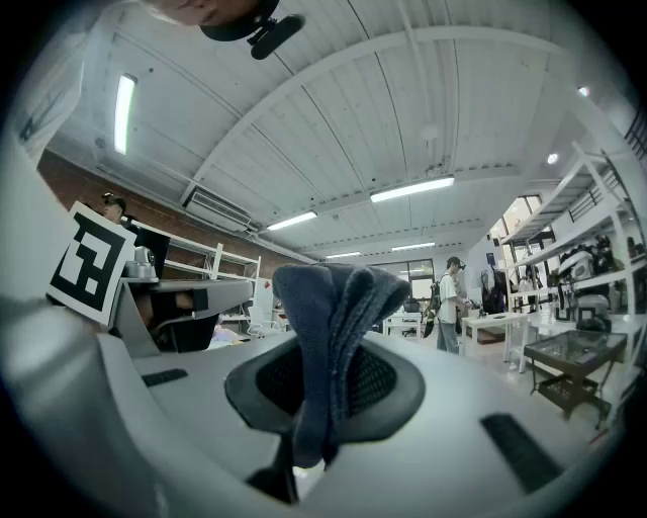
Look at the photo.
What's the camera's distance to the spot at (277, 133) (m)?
1.48 metres.
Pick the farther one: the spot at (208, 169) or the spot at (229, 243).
The spot at (229, 243).
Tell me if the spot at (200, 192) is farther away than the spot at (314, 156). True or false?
True.
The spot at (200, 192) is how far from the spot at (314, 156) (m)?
2.13 metres.
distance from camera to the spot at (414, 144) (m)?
1.50 metres.
